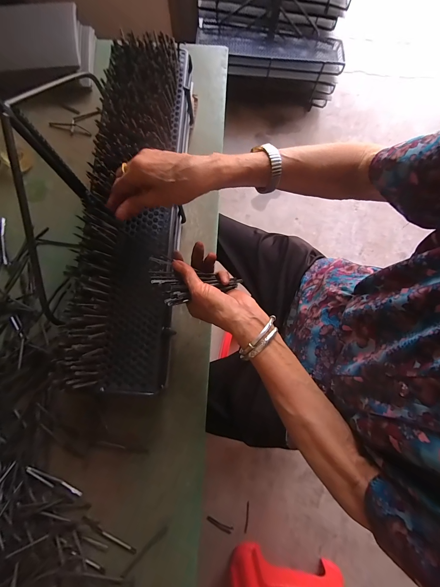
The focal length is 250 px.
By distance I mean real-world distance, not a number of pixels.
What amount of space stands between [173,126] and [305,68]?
40.45 inches

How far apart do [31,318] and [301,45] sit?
5.262 ft

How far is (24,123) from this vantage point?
0.28m

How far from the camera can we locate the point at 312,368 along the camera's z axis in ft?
1.24

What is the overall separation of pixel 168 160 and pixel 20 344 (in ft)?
1.31

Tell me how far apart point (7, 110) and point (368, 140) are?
152.0 centimetres

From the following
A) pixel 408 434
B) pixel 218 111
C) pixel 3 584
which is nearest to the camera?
pixel 408 434

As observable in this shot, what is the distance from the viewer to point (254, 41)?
1198 millimetres

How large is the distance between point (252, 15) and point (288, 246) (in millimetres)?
1268

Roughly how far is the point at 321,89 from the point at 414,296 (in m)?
1.38

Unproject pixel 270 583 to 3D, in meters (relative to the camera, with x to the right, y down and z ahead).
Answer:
(0.150, 0.866, 0.750)

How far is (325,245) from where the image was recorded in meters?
1.13

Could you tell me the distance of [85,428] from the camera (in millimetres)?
418

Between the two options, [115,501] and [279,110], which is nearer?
[115,501]

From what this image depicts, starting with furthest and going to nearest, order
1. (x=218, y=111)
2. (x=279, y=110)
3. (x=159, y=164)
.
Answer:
(x=279, y=110)
(x=218, y=111)
(x=159, y=164)

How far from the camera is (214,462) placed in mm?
925

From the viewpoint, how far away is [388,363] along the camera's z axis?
0.829 ft

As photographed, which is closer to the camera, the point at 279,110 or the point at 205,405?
the point at 205,405

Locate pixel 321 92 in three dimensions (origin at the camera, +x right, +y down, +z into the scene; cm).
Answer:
(48.6, -96.2, 120.2)

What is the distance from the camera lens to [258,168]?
31.0 cm

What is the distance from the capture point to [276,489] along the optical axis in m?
0.96

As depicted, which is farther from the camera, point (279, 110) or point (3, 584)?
point (279, 110)

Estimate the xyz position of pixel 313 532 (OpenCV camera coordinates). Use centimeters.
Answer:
(35.9, 91.6, 96.2)
